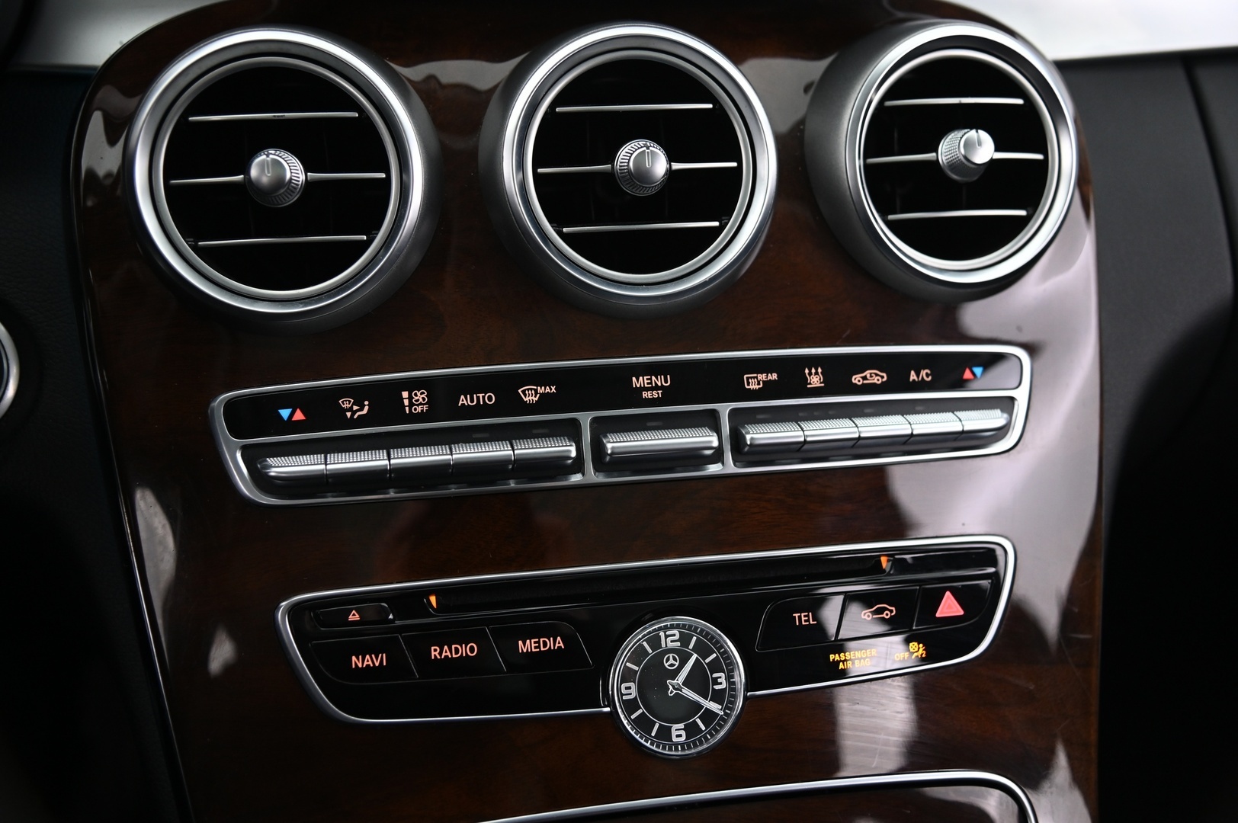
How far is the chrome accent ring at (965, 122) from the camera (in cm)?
40.9
